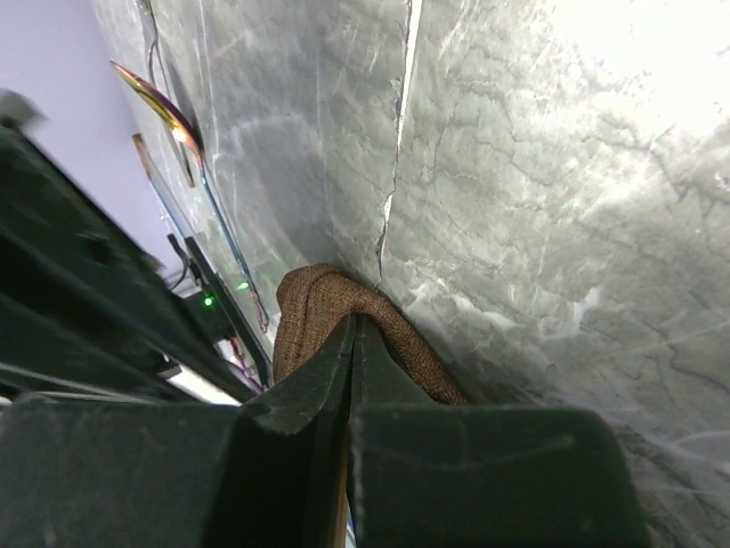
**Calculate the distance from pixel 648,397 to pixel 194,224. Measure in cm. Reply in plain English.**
Approximately 47.9cm.

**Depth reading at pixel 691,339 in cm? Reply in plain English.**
Looks like 6.2cm.

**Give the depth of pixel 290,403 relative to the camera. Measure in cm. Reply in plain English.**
It's 7.8cm away.

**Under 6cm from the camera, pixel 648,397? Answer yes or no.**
no

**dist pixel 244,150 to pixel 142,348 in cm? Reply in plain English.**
10.5cm

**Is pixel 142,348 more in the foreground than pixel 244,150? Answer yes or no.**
yes

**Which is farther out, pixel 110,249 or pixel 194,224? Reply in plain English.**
That's pixel 194,224.

